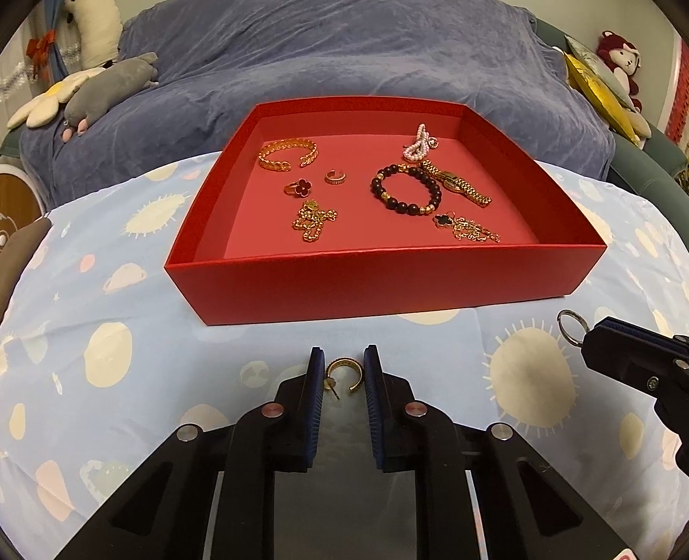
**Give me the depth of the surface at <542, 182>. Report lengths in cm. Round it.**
17

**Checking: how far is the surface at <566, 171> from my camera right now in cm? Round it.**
29

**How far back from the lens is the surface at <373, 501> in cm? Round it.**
9

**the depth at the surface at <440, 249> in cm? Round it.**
11

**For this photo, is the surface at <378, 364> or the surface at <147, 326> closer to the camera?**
surface at <378, 364>

